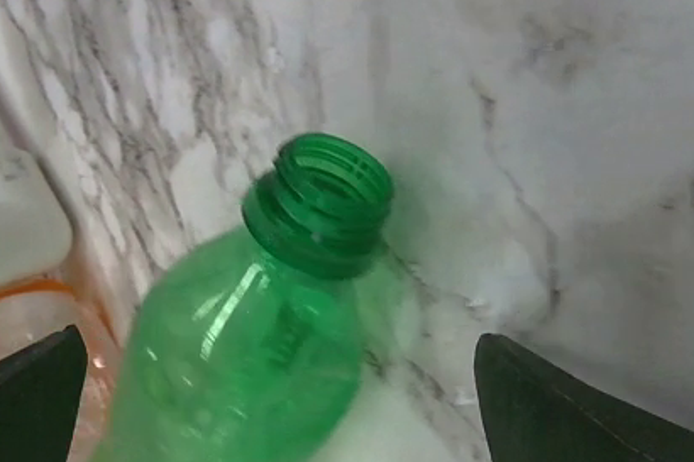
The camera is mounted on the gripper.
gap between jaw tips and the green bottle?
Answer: 0.012 meters
